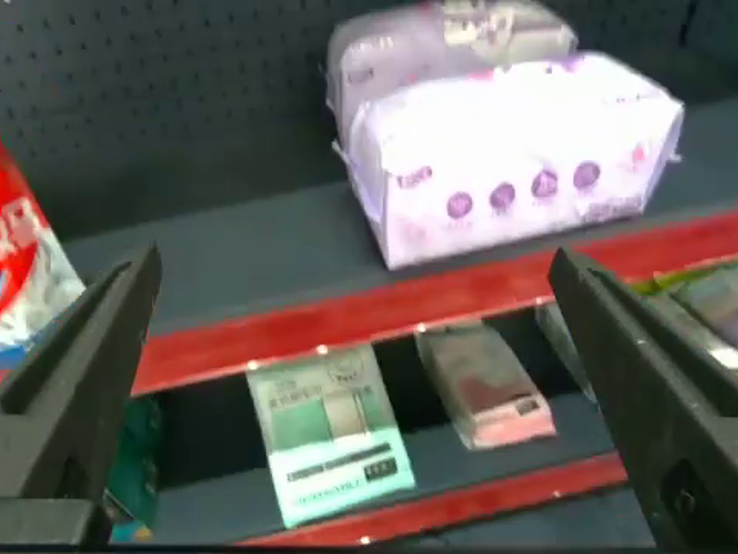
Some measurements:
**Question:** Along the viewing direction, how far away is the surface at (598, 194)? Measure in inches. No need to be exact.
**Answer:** Approximately 14 inches.

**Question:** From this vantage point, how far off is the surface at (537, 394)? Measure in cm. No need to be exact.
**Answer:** The camera is 70 centimetres from the surface at (537, 394).

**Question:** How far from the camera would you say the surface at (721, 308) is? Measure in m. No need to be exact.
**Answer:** 0.80 metres from the camera.

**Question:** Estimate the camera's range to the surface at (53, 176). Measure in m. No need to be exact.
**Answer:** 0.51 metres or so.

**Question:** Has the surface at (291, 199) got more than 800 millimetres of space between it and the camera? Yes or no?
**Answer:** No

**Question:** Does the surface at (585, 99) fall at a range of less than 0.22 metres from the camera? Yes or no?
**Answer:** No

